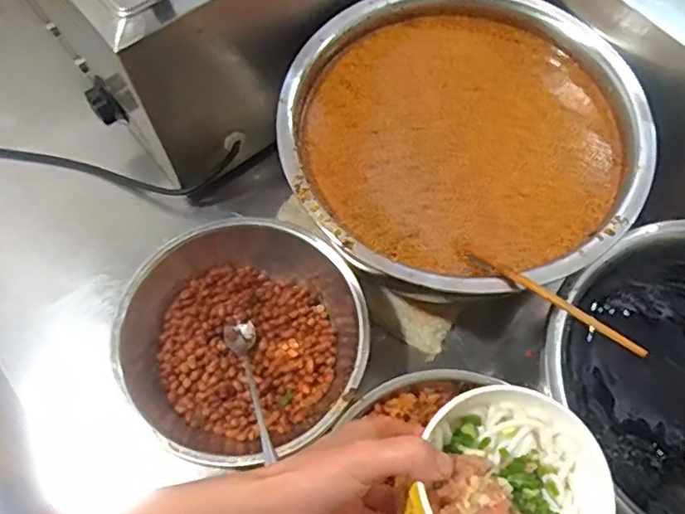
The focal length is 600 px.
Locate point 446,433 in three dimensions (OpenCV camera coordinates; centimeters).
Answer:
(6.5, 11.0, 37.4)

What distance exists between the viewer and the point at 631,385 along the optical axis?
50.9 cm

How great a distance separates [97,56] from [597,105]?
63.7 centimetres

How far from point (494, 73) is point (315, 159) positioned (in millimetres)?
186

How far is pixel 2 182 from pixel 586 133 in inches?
23.94

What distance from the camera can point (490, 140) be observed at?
520 millimetres

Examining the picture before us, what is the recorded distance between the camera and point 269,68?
0.575m

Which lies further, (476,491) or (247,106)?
(247,106)

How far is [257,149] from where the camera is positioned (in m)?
0.645

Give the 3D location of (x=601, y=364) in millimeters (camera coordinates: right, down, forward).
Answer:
(217, 90, 502)

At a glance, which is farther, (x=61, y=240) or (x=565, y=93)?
(x=61, y=240)

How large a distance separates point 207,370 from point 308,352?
9.4 cm

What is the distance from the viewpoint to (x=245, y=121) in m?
0.603

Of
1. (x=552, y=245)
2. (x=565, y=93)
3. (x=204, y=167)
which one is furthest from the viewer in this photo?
(x=204, y=167)

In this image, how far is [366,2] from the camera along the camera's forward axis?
549mm

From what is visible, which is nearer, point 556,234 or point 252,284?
point 556,234

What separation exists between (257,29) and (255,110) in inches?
3.63

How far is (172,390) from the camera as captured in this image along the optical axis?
0.544 metres

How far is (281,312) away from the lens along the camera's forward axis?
587mm

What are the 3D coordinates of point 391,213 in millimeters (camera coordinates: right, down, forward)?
(41, -36, 497)

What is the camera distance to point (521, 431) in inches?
14.98

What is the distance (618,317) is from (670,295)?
5.0 centimetres

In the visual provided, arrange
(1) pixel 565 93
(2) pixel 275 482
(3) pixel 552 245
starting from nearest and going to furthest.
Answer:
(2) pixel 275 482 → (3) pixel 552 245 → (1) pixel 565 93
